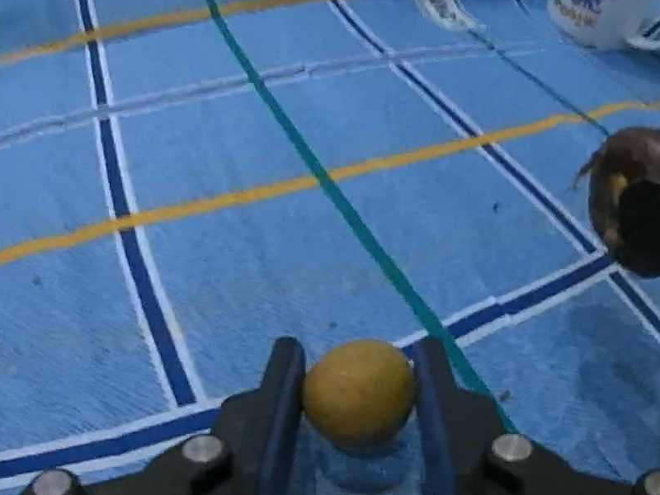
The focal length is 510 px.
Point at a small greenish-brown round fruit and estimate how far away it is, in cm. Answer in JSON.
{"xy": [361, 385], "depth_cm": 10.5}
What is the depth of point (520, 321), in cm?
15.8
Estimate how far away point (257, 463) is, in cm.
7.7
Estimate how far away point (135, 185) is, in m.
0.18
